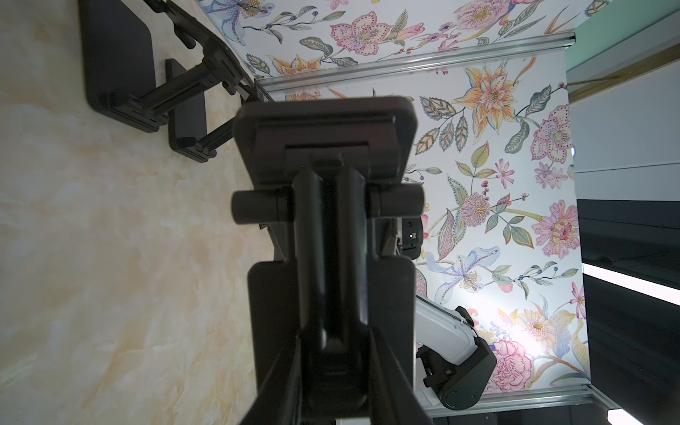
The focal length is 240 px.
which of the spot at (596, 105) and the spot at (446, 46) does the camera see from farther away
The spot at (596, 105)
which of the spot at (319, 329) and the spot at (591, 183) does the camera see from farther away
The spot at (591, 183)
which of the spot at (62, 251) and the spot at (590, 143) does the camera see from farther away
The spot at (590, 143)
How far away from the viewer does the spot at (400, 186) sit?
7.7 centimetres
Could you work out the distance between the spot at (591, 183) and the spot at (400, 186)?
253.0 centimetres
